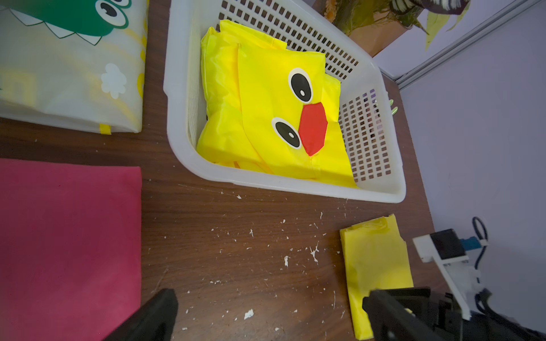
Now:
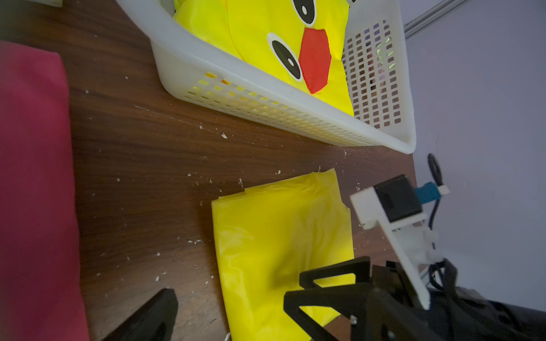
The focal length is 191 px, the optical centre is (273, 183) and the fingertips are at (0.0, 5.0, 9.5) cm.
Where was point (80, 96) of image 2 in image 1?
[146, 183]
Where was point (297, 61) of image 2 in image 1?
[297, 133]
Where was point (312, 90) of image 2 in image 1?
[310, 153]
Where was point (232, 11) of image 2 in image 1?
[245, 111]
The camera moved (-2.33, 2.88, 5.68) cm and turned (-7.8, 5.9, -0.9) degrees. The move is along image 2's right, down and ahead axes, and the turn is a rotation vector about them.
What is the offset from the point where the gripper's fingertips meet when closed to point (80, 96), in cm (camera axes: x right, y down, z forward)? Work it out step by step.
Match in image 1: (146, 183)
Lens distortion: small, but non-square pixels can throw off triangulation
Depth ≈ 13.8 cm
Right of the camera ≈ -13.9 cm
Down from the camera ≈ -5.9 cm
From the fingertips = (right, down, depth) - fingertips = (-13.9, -5.9, 13.8) - (0.0, 5.0, 9.5) = (-13.9, -10.9, 4.3) cm
Between the fingers? no
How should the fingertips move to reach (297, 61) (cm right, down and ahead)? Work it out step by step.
Match in image 1: (297, 133)
Lens distortion: small, but non-square pixels can throw off triangulation
Depth ≈ 25.4 cm
Right of the camera ≈ 3.2 cm
Down from the camera ≈ -15.2 cm
From the fingertips = (right, down, depth) - fingertips = (3.2, -15.2, 25.4) - (0.0, 5.0, 9.5) = (3.2, -20.2, 15.9) cm
Between the fingers? no
